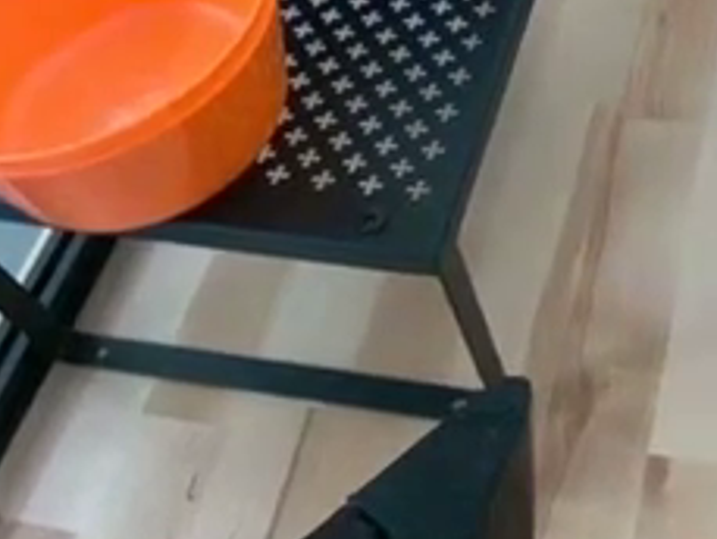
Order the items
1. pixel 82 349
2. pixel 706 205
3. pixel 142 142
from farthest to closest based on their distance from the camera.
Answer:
pixel 82 349, pixel 706 205, pixel 142 142

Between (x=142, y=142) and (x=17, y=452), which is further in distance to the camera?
(x=17, y=452)

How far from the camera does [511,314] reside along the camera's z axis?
440 millimetres

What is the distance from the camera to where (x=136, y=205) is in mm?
320

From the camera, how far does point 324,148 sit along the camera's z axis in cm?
33.7

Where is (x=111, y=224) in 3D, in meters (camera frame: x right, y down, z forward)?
(-0.071, -0.014, 0.327)

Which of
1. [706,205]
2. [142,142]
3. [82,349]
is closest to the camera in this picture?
[142,142]

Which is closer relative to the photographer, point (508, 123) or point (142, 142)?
point (142, 142)

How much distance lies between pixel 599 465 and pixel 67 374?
0.242 metres

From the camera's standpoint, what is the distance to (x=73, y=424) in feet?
1.553

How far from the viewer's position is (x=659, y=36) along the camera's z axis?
0.501 metres

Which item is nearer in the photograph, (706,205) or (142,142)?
(142,142)

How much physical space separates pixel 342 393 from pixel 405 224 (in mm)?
146

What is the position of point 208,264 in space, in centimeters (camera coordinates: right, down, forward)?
(-6.7, -0.2, 50.1)

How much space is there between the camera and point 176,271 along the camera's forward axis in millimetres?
504

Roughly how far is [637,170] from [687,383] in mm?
113

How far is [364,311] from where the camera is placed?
0.462m

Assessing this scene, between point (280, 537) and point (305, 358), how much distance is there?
79mm

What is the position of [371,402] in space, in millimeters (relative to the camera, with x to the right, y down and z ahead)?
(7, 56, 436)

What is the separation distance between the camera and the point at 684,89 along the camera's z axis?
0.479 meters

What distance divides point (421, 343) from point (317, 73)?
138mm

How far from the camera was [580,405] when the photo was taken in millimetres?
407
